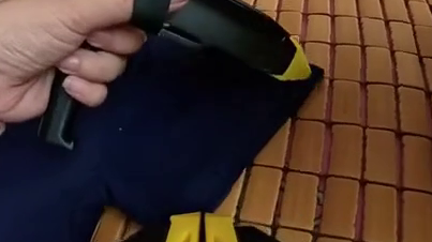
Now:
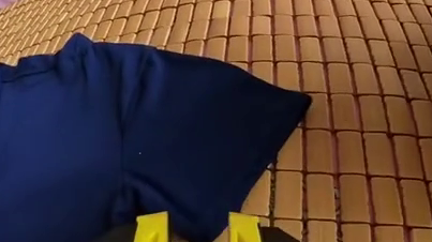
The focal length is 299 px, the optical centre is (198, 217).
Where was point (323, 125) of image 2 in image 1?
[317, 116]
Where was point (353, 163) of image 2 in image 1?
[347, 164]
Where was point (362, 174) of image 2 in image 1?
[356, 178]
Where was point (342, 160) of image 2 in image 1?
[334, 159]
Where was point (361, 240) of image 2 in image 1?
out of view
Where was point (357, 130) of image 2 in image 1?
[359, 124]
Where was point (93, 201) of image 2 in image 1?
[64, 182]
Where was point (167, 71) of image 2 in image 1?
moved
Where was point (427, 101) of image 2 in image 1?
out of view
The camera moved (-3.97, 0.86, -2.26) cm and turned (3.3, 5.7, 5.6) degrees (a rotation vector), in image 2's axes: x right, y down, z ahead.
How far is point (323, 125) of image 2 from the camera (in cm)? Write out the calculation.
Match in image 1: (317, 116)
Lens distortion: too large to triangulate
Estimated depth ≈ 19.3 cm
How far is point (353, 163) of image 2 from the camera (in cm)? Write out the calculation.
Match in image 1: (347, 164)
Lens distortion: too large to triangulate
Estimated depth ≈ 17.8 cm
